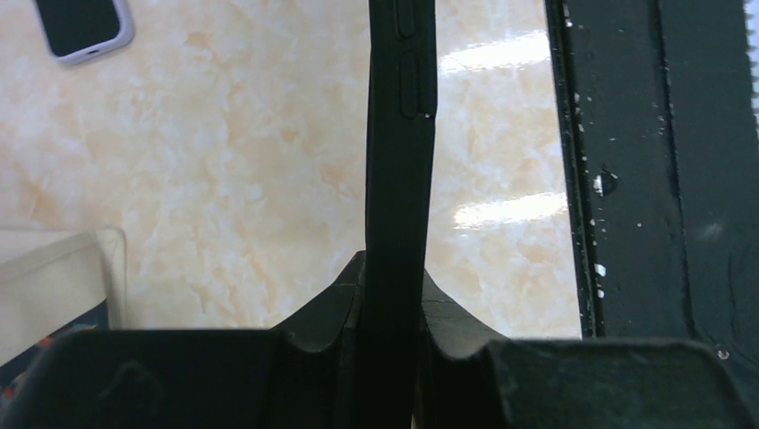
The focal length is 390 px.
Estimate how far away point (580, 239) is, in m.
0.291
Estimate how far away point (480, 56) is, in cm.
29.4
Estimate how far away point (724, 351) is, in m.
0.033
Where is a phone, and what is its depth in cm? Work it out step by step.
Position in the image: (88, 27)
Opposite edges: (44, 32), (133, 32)
Apparent size = 133 - 44 = 89 px
True size ~ 7.8 cm
Distance from the camera = focal length * true size / apparent size = 390 * 7.8 / 89 = 34.2 cm
